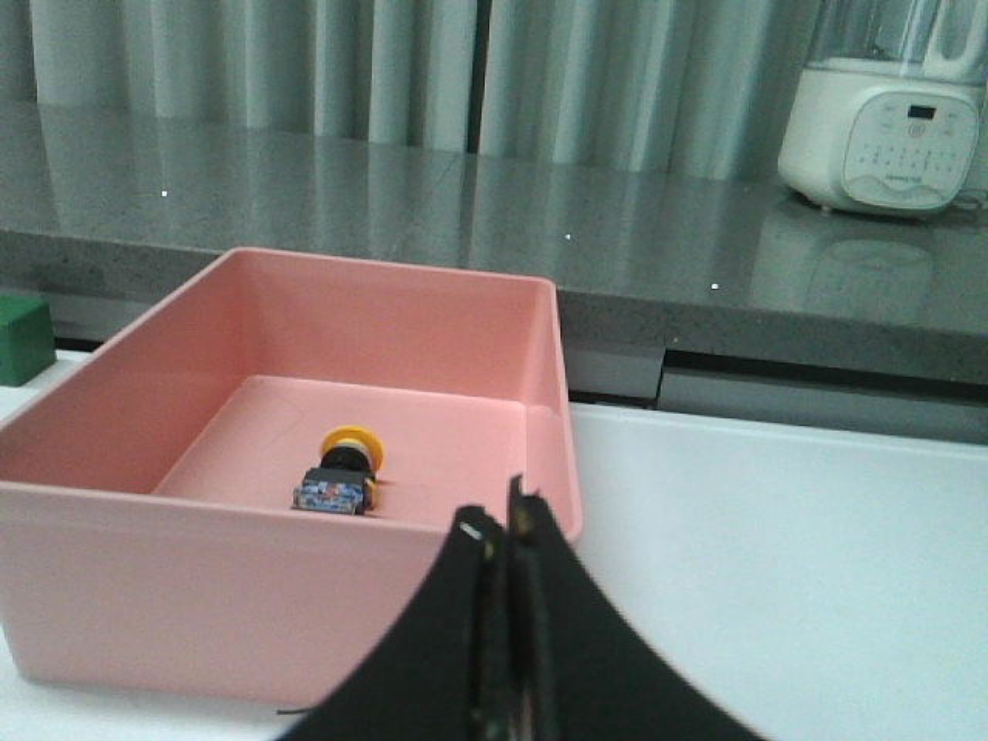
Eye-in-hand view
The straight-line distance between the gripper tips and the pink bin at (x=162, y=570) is 22.7 centimetres.
